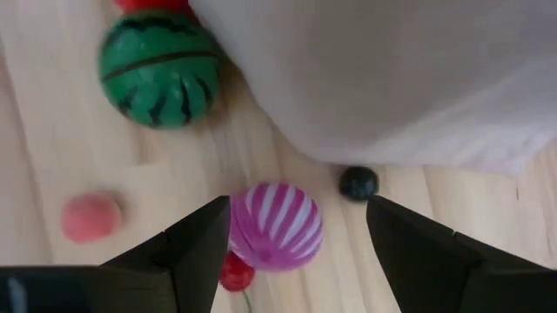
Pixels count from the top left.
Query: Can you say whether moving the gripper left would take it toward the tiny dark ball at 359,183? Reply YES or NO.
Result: NO
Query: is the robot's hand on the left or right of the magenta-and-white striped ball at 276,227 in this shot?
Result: Right
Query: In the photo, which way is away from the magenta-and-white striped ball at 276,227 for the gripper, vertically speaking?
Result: Up
